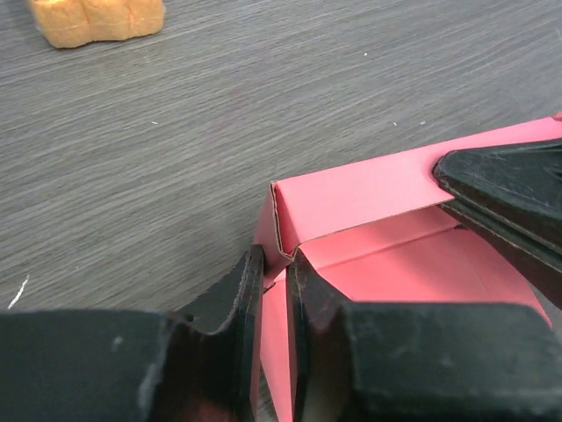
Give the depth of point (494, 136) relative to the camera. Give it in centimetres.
13.4 cm

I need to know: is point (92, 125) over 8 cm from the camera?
Yes

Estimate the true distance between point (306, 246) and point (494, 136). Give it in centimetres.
10.1 cm

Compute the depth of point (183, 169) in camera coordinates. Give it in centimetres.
19.1 cm

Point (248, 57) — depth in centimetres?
22.4 cm

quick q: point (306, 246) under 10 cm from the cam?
No

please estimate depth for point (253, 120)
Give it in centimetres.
21.0 cm

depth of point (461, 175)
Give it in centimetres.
11.5 cm

